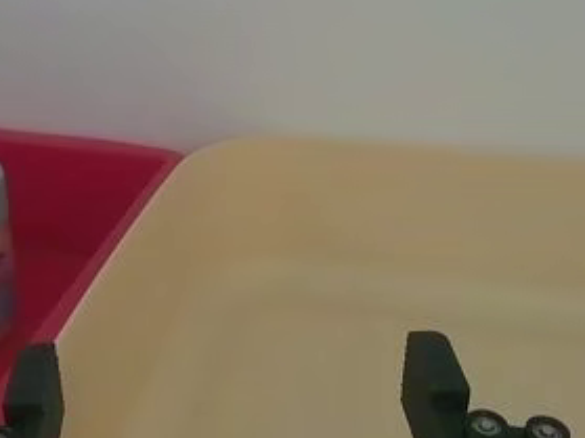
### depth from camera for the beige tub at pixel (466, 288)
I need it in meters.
0.414

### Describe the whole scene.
A pale yellow-beige bin fills most of the view, with a red bin beside it on the left and a plain pale surface behind them. Two dark gripper fingers reach in from the bottom edge. Part of a pale, greyish object shows inside the red bin at the left edge.

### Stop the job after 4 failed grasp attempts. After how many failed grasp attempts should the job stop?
4 failed attempts

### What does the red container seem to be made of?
It seems to be made of smooth molded plastic.

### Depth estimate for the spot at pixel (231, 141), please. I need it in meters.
0.393

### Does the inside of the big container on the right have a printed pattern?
No, its inside surface looks smooth and plain, with no printed pattern.

